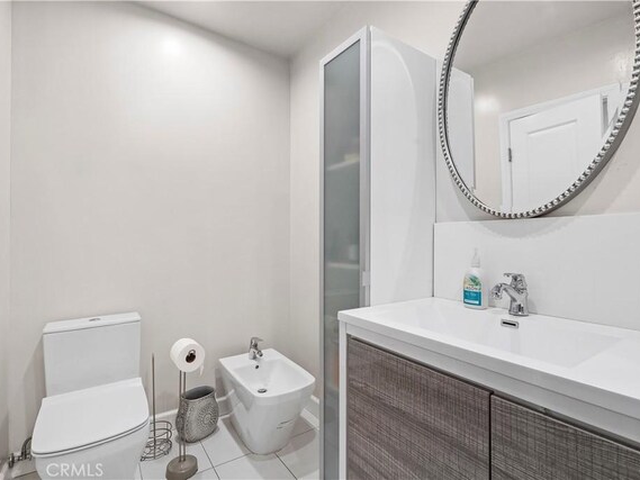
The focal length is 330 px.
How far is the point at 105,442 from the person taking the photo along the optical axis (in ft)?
4.08

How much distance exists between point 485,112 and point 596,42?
35 centimetres

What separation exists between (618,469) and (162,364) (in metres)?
2.13

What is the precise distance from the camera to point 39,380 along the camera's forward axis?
1.73 m

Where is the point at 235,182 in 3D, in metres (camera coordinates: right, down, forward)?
(-0.57, -0.39, 2.29)

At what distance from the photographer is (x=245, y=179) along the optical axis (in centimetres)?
233

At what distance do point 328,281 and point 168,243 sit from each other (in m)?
1.16

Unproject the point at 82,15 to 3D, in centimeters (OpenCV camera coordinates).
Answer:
(-128, -122, 183)

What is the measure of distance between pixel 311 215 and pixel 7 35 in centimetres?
175

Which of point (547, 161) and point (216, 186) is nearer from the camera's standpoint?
point (547, 161)

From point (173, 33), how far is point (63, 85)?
71cm

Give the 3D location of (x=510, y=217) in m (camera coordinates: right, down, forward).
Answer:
(0.67, -0.08, 1.14)

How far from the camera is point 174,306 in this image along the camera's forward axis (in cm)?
207

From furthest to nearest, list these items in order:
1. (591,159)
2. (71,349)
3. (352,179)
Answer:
(71,349) > (352,179) > (591,159)

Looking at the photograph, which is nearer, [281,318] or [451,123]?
[451,123]

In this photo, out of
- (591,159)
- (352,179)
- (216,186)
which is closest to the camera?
(591,159)

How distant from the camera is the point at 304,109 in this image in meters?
2.35

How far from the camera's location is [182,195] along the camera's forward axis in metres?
2.10

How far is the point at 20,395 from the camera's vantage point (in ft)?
5.54

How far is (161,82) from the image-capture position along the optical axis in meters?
2.03

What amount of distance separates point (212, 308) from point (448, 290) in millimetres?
1522

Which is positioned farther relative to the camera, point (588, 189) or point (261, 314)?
point (261, 314)

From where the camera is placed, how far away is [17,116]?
5.49ft
